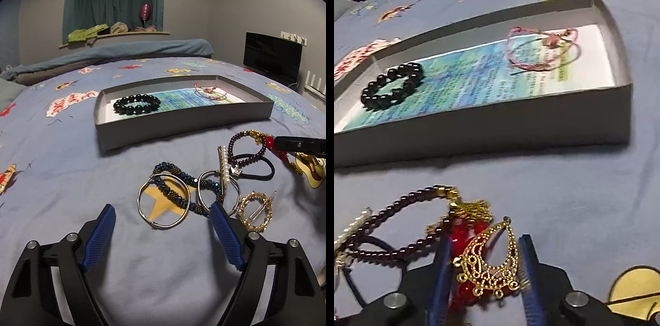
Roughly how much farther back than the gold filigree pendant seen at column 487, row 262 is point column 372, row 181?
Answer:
That's about 0.072 m.
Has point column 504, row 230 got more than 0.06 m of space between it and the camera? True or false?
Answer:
True
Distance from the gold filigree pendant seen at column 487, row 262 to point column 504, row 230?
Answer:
Around 0.017 m, point to point.
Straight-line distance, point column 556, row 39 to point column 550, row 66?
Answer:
Best guess: 0.055 m.
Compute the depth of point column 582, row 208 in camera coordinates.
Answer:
About 0.128 m from the camera.
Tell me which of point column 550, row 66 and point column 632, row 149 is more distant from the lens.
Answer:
Point column 550, row 66.
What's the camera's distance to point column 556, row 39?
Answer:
Point column 556, row 39 sits about 0.268 m away.
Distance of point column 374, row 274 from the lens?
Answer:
0.140 m or so.
